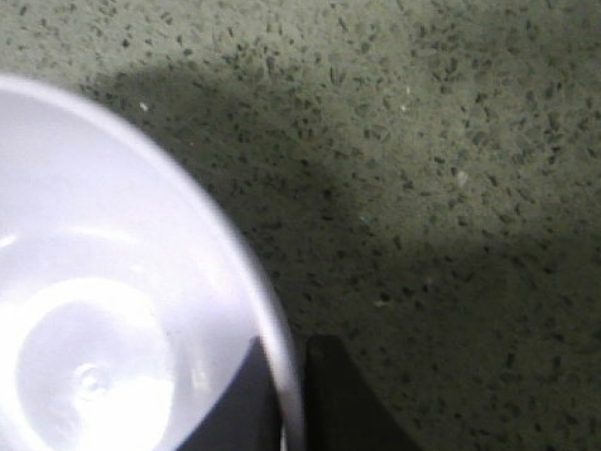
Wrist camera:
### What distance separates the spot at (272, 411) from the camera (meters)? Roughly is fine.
0.09

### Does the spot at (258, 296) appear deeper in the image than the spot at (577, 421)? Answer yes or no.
no

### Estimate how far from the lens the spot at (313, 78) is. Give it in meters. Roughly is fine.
0.16

